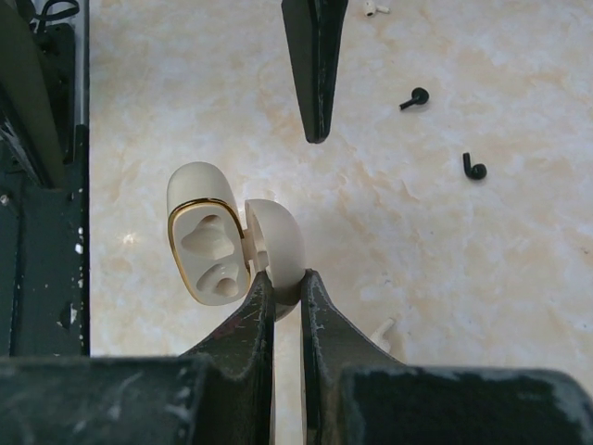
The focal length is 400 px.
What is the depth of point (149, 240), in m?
0.379
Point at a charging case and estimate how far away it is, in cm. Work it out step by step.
Pixel: (224, 252)
Edge pixels: (168, 239), (295, 221)
Span in pixels = √((295 - 168)² + (239 - 221)²) = 128 px
Real span ≈ 4.0 cm
Distance from the camera = focal length × real span / span in pixels = 400 × 4.0 / 128 = 12.5 cm
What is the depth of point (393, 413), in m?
0.031
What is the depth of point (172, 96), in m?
0.440
